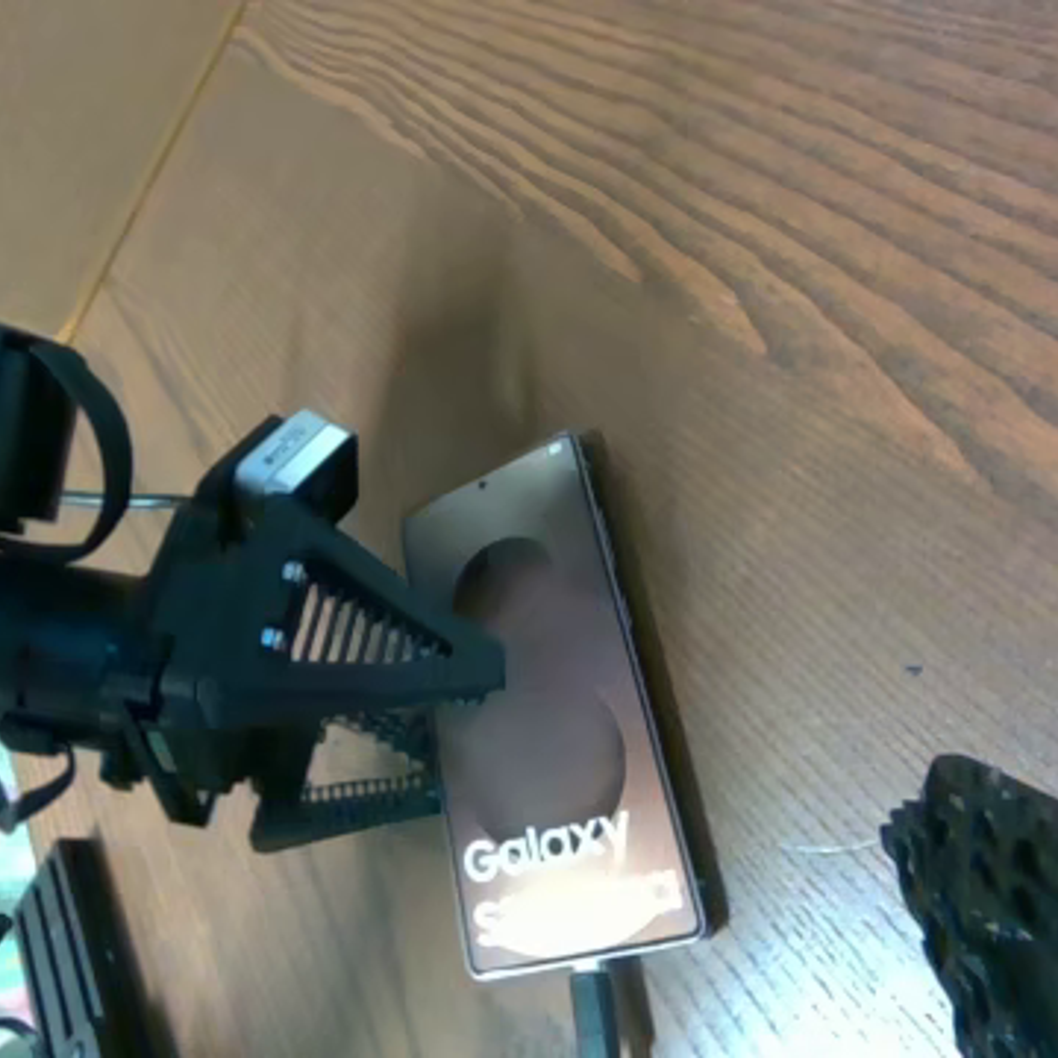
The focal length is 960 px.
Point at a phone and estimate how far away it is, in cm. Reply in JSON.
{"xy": [577, 886], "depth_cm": 27.8}
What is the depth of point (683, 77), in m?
0.34
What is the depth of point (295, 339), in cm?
48.7
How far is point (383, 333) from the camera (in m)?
0.43
